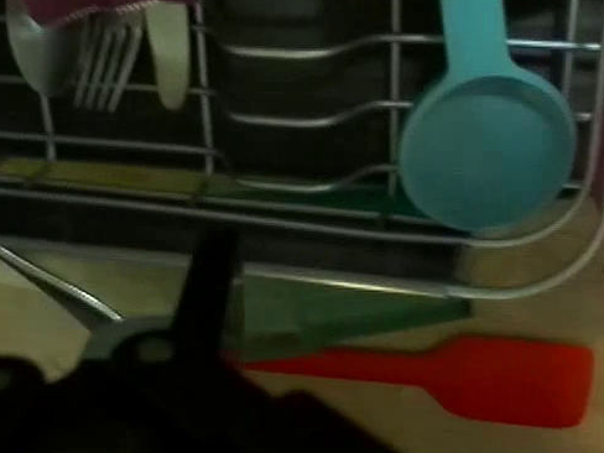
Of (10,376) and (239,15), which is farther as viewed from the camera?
(239,15)

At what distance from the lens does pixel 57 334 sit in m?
0.568

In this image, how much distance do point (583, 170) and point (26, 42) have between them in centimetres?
25.0

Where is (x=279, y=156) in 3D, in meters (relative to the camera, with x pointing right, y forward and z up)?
(-0.011, 0.434, 0.034)

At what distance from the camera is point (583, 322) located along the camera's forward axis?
47.2cm

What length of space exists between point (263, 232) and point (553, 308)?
16.8 cm

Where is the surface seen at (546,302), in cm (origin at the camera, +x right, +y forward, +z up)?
(12.6, 47.1, -3.9)

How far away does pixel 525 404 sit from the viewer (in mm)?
499

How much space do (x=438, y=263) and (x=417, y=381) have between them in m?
0.158

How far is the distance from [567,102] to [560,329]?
0.481 feet

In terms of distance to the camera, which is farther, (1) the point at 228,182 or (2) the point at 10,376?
(1) the point at 228,182

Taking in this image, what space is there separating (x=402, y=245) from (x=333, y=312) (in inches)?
2.29

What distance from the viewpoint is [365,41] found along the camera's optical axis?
1.247 ft

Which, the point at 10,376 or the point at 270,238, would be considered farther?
the point at 270,238

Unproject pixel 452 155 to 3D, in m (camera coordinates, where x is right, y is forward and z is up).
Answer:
(0.060, 0.362, 0.029)

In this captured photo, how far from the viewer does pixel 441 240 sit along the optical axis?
1.255ft

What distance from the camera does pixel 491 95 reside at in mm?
349

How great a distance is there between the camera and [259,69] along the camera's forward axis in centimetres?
41.2

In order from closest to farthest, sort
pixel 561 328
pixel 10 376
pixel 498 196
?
pixel 10 376, pixel 498 196, pixel 561 328

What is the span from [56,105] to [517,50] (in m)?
0.222

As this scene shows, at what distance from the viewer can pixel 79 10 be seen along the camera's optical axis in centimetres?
38.5

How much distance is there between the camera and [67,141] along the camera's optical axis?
1.466 feet

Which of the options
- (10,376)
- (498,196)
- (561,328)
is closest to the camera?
(10,376)
